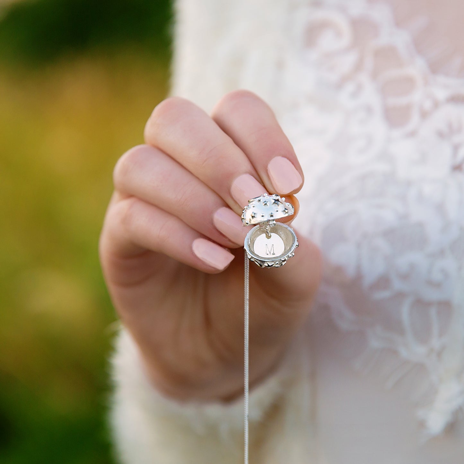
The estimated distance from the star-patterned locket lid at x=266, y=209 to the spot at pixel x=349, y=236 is 85 mm.
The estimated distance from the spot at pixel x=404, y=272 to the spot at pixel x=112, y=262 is 120 mm.
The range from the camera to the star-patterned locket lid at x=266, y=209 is 240 mm.
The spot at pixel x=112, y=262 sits 312 mm from the camera.
